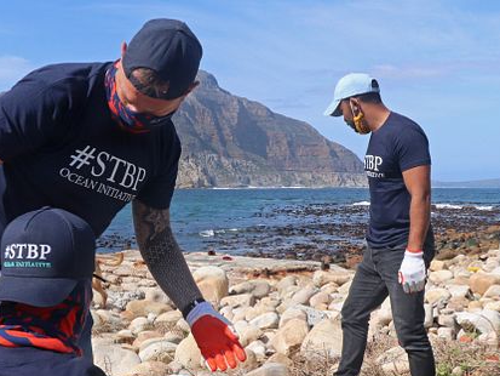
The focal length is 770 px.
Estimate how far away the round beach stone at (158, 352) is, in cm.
779.3
